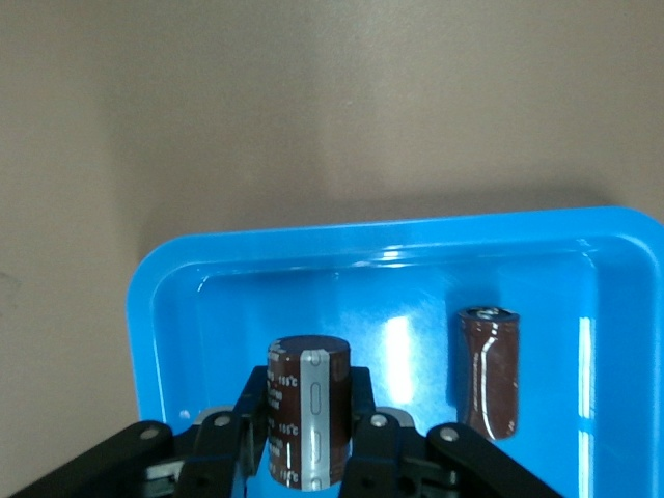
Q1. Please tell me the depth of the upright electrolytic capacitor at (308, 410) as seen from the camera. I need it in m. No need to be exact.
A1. Roughly 0.13 m.

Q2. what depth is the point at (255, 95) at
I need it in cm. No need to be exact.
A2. Estimated at 21 cm.

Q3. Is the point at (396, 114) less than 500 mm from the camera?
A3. yes

